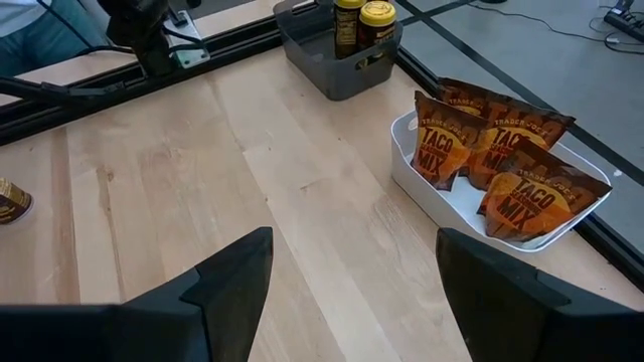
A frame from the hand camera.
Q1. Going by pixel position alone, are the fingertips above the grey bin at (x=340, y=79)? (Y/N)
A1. N

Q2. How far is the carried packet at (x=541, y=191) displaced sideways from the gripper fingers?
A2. right 0.194m

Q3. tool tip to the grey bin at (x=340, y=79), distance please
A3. around 0.407m

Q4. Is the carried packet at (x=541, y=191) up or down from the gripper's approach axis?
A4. down

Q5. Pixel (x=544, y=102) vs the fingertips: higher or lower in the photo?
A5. higher

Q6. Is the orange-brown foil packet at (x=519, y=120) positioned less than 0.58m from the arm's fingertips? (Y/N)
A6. Y

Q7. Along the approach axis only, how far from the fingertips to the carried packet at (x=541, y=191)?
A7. around 0.184m

